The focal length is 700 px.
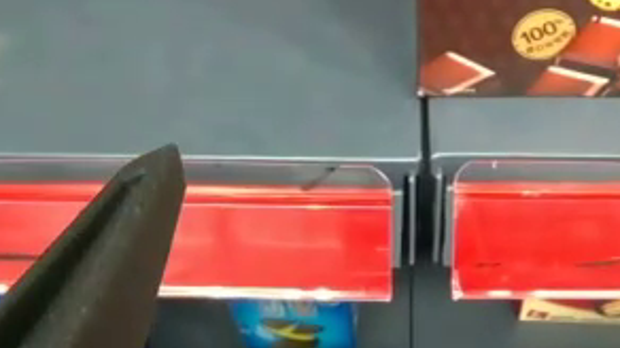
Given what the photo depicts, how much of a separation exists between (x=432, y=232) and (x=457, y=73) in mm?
53

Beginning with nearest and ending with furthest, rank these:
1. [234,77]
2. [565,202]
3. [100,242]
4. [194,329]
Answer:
1. [100,242]
2. [565,202]
3. [234,77]
4. [194,329]

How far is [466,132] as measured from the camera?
221 millimetres

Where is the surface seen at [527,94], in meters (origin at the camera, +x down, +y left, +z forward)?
(-0.027, -0.073, 0.227)

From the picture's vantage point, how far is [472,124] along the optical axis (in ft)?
0.732

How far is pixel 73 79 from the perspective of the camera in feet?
0.846

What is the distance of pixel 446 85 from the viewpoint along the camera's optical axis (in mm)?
228

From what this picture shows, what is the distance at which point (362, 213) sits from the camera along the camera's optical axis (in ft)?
0.715

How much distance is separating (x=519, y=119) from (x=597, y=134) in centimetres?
2.6

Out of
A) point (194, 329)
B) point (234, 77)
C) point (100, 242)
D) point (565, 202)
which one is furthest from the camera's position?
point (194, 329)

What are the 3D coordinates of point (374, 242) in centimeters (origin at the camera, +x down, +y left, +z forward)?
(2.2, -2.1, 22.0)

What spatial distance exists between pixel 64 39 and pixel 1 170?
0.061 m

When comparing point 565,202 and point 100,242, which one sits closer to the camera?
point 100,242

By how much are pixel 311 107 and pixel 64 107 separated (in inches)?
3.31

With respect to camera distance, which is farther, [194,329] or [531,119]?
[194,329]

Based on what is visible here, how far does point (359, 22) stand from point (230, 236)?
0.314 feet

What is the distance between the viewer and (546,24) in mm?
206

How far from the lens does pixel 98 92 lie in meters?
0.252

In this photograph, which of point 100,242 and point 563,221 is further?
point 563,221

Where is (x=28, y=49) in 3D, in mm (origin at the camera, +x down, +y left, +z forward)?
(-45, 102, 271)

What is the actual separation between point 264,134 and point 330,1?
7.1cm

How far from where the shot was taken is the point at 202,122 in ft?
0.780

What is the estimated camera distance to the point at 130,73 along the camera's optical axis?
0.843ft
